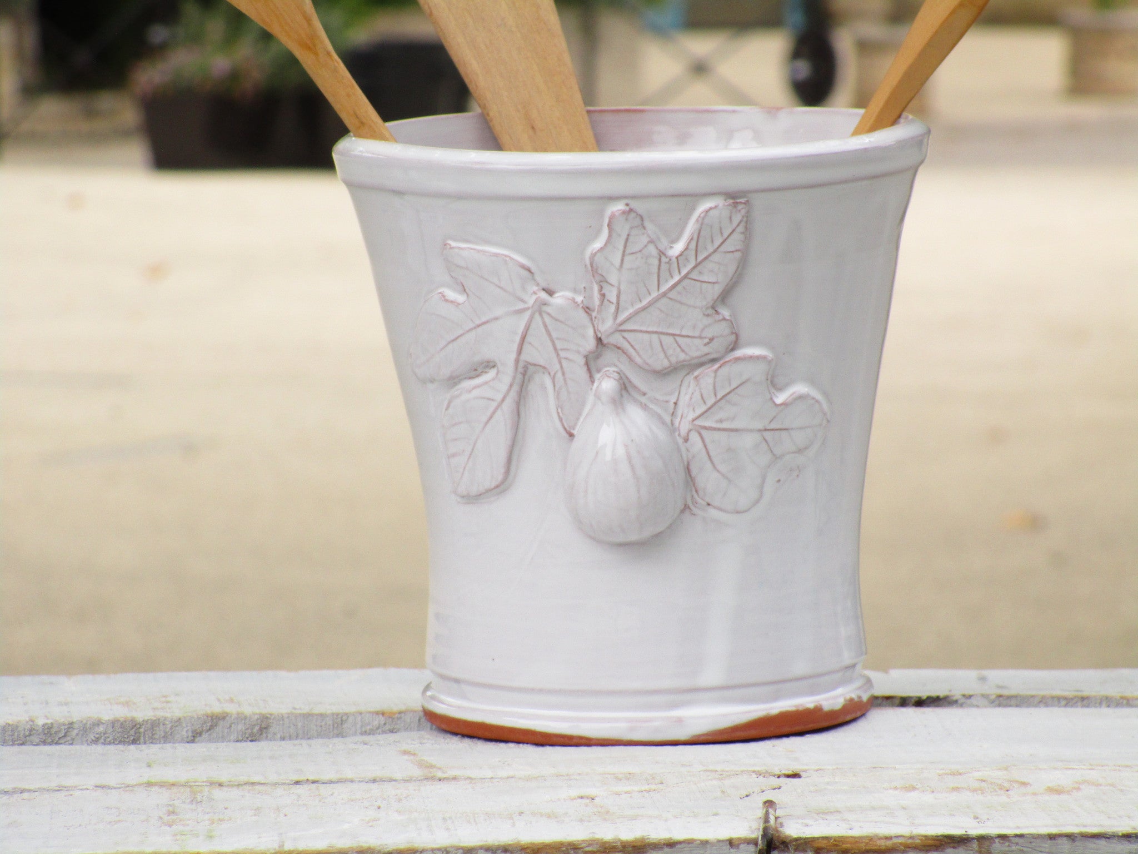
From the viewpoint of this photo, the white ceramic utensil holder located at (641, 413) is 54.8 centimetres away.
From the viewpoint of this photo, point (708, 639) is 57.0 centimetres away.
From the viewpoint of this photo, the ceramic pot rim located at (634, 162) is 52.9 centimetres away.
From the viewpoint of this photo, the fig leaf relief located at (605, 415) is 54.5 centimetres away.
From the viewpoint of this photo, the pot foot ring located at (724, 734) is 57.3 centimetres away.
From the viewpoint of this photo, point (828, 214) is 54.8 centimetres away.
